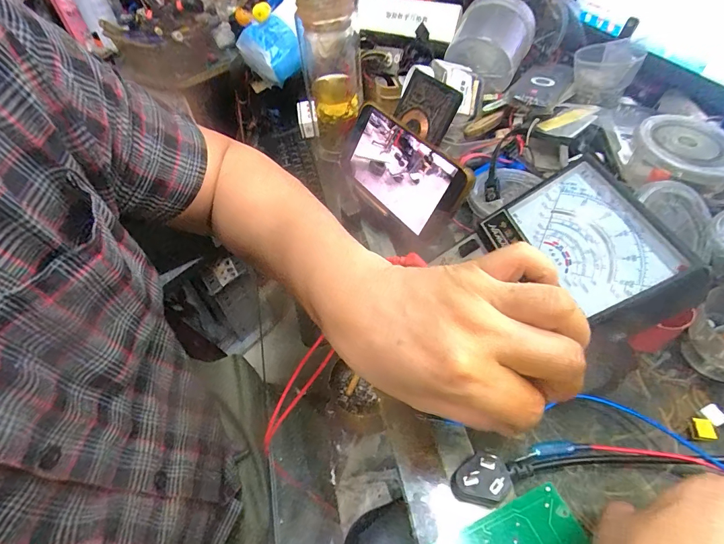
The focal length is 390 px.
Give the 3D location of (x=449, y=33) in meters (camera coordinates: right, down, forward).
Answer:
(0.108, -0.295, 0.480)

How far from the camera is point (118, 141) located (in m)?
0.273

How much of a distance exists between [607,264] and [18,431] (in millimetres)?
349

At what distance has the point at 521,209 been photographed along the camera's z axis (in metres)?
0.289

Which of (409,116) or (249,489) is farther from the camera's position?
(249,489)

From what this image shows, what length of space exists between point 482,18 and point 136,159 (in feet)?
1.274

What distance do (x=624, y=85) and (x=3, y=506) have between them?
1.982 ft

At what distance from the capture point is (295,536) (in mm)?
351

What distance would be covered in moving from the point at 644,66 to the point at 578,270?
0.295 meters

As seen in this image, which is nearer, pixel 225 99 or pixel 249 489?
pixel 249 489

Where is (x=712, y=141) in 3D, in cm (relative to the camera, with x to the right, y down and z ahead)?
(27.3, -10.2, 30.3)

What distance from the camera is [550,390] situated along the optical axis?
20.8cm

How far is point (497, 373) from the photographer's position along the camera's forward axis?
19.6cm

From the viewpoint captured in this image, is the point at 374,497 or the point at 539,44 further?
the point at 539,44

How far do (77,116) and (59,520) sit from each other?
0.253m

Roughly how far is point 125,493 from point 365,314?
22.2 cm

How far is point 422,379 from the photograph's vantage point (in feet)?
0.662

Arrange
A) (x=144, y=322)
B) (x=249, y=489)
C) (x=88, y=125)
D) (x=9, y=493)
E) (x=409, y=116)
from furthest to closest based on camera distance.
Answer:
(x=249, y=489), (x=409, y=116), (x=144, y=322), (x=88, y=125), (x=9, y=493)

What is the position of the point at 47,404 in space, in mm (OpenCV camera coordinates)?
(-183, 77, 226)

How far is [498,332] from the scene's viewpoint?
0.647 feet

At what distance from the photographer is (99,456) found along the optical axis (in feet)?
0.868

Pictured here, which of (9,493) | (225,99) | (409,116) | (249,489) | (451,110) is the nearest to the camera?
(9,493)

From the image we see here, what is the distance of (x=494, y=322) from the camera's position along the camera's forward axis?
201 mm
